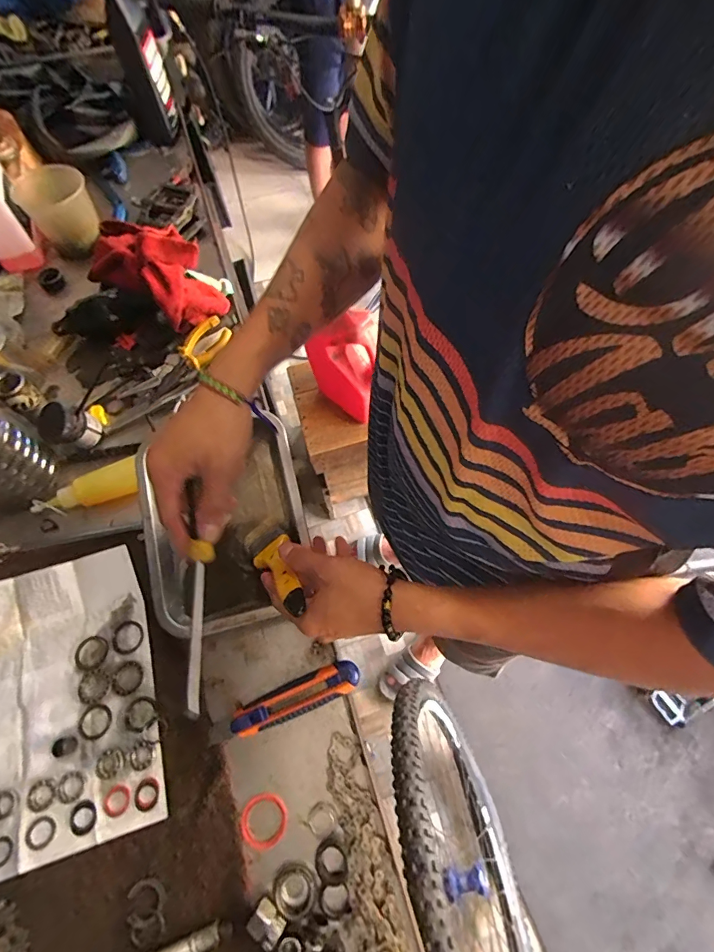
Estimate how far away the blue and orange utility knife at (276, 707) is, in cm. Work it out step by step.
Opposite edges: (209, 738), (359, 669)
Real span parallel to the image plane ≈ 17.6 cm
Span in the image = √((359 - 209)² + (738 - 669)²) = 165 px
Focal length ≈ 430 px
Depth = focal length × real span / span in the image = 430 × 17.6 / 165 = 45.9 cm
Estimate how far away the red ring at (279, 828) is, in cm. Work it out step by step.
Opposite edges: (264, 792), (264, 851)
Real span parallel to the image plane ≈ 6.0 cm
Span in the image = 851 - 792 = 59 px
Depth = focal length × real span / span in the image = 430 × 6.0 / 59 = 43.7 cm
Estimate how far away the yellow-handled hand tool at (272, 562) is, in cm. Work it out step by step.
Opposite edges: (267, 524), (293, 617)
Real span parallel to the image plane ≈ 10.6 cm
Span in the image = √((293 - 267)² + (617 - 524)²) = 97 px
Depth = focal length × real span / span in the image = 430 × 10.6 / 97 = 47.0 cm
